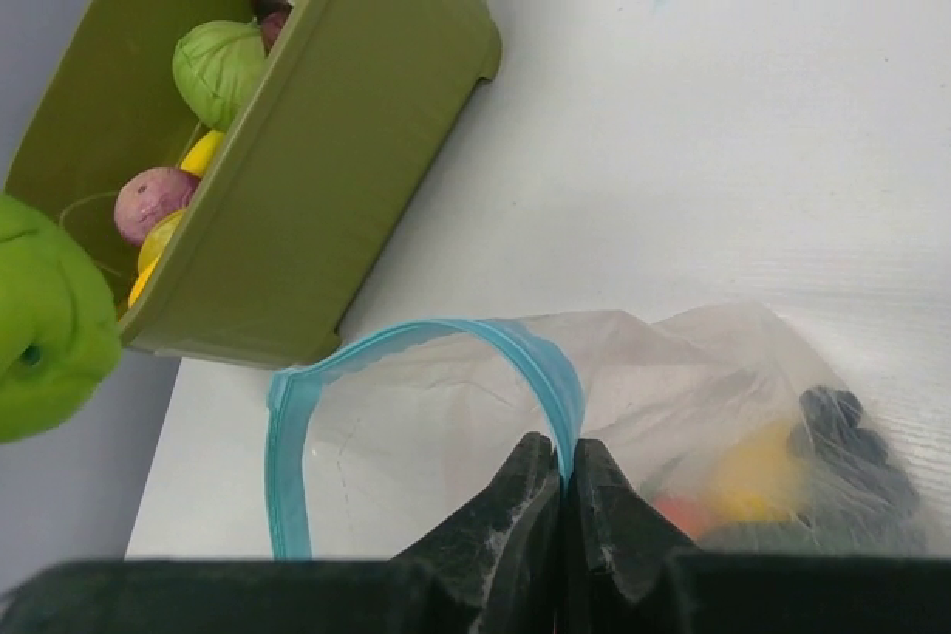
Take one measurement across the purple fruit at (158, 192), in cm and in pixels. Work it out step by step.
True size ≈ 7.0 cm
Edge pixels: (117, 228), (183, 172)
Size in the image = √((183 - 117)² + (228 - 172)²) = 87 px
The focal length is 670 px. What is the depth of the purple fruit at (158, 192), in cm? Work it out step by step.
Depth = focal length × true size / size in the image = 670 × 7.0 / 87 = 53.9 cm
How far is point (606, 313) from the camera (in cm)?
42.7
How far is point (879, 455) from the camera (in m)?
0.33
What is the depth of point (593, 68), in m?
0.47
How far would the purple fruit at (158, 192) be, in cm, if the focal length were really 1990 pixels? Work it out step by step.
Depth = focal length × true size / size in the image = 1990 × 7.0 / 87 = 160.1 cm
